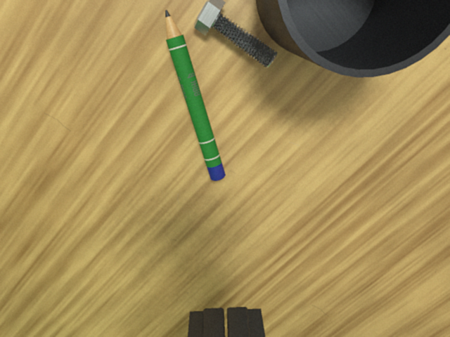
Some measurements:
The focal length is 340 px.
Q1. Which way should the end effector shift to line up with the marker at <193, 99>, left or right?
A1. Left.

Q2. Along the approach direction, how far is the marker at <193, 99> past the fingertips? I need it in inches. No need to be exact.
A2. 5 in.

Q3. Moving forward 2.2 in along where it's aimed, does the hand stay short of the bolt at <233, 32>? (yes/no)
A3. Yes.

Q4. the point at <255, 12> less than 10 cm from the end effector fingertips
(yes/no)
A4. No.

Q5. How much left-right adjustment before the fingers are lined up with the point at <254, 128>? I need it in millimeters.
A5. Right by 23 mm.

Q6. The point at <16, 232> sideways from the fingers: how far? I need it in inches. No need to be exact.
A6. Left by 6 in.

